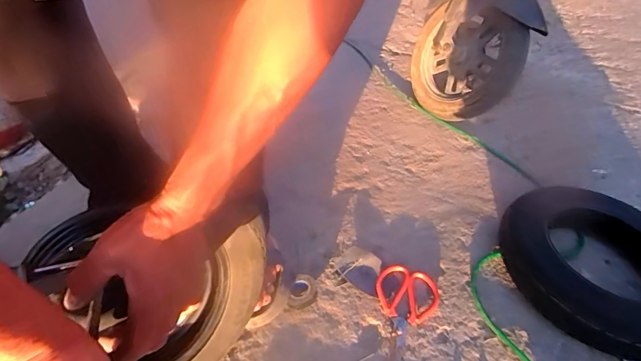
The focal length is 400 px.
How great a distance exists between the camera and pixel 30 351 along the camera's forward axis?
0.249 m

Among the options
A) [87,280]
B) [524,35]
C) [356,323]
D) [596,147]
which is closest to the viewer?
[87,280]

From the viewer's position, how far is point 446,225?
0.834 m

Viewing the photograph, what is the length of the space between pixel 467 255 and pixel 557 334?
0.618 ft

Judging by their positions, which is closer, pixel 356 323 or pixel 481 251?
pixel 356 323

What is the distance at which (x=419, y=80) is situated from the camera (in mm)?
1181

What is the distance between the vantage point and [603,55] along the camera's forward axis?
1594mm

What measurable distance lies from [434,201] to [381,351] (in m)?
0.372

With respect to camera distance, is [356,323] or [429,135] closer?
[356,323]

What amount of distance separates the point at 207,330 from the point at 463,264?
472 mm

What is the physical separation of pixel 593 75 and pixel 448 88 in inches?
31.70

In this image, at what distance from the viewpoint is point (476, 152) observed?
3.398 ft

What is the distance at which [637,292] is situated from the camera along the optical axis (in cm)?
72.8

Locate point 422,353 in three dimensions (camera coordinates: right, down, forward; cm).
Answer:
(15.8, 26.5, 62.1)

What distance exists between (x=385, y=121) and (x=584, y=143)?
586 mm

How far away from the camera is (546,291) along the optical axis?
2.092ft

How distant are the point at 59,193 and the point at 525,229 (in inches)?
37.53

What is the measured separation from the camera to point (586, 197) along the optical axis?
33.34 inches

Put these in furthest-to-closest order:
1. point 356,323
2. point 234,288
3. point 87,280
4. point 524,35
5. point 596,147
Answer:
1. point 596,147
2. point 524,35
3. point 356,323
4. point 234,288
5. point 87,280

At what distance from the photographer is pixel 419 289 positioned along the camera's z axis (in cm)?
70.1

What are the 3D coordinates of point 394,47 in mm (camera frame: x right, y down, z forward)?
(302, -535, 1557)

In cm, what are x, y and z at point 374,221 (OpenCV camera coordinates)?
(11.3, 8.3, 82.6)

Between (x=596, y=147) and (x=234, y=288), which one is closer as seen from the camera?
(x=234, y=288)
